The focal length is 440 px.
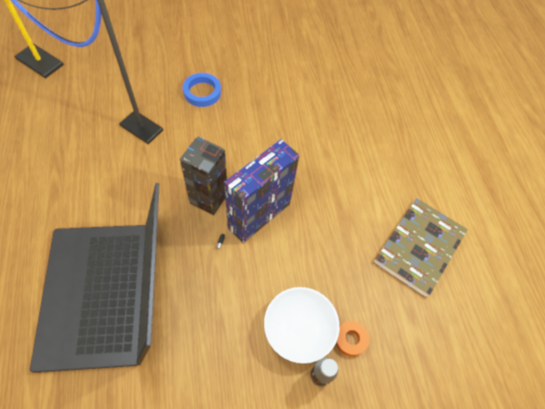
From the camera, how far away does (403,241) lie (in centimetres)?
105.2

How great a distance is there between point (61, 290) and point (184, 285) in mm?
265

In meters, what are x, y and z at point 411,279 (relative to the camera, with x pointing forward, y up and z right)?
(1.007, -0.172, 0.317)

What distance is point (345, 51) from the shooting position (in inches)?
54.29

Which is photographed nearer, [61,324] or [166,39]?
[61,324]

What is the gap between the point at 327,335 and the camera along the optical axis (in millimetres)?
937

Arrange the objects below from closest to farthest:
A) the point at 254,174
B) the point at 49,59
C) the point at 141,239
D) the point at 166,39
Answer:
the point at 254,174 < the point at 141,239 < the point at 49,59 < the point at 166,39

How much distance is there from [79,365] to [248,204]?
18.60 inches

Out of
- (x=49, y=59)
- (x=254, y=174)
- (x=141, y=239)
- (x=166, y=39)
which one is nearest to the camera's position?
(x=254, y=174)

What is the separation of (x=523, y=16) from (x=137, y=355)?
1.591 metres

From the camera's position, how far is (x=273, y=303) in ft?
3.081

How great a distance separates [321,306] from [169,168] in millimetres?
520

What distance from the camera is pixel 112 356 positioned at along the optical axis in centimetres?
89.9

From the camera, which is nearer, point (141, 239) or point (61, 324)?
point (61, 324)

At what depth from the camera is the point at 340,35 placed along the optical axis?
1.411m

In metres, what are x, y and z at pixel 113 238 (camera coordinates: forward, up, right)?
(1.022, -0.080, -0.368)

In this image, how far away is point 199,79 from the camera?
1.270 m

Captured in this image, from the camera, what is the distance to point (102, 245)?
39.87 inches

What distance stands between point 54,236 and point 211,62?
2.192 ft

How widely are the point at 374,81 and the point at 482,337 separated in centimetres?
76.7

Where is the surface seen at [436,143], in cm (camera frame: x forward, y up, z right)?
(122.6, 16.8, 45.4)

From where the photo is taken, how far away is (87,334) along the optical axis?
0.918m
